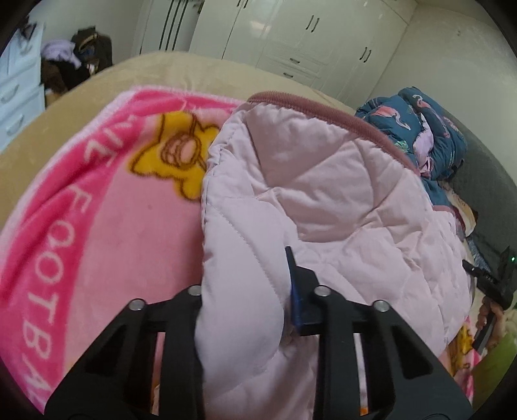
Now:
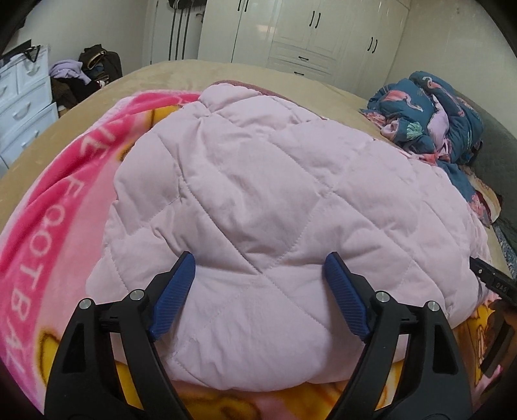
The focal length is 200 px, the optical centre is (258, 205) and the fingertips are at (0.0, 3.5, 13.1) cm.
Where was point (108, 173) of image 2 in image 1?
[120, 186]
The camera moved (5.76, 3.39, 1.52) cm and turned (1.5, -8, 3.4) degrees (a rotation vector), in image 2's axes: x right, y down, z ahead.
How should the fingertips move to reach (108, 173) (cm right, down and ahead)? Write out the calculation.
In image 1: (120, 186)
Lens distortion: too large to triangulate
Depth by eye ≈ 20.8 cm
Right of the camera ≈ -20.0 cm
Down from the camera ≈ -4.3 cm
From the fingertips = (right, down, depth) − fingertips = (-20.0, -4.3, 20.8) − (0.0, 3.5, 13.1) = (-20.0, -7.8, 7.7) cm
Between the fingers? no
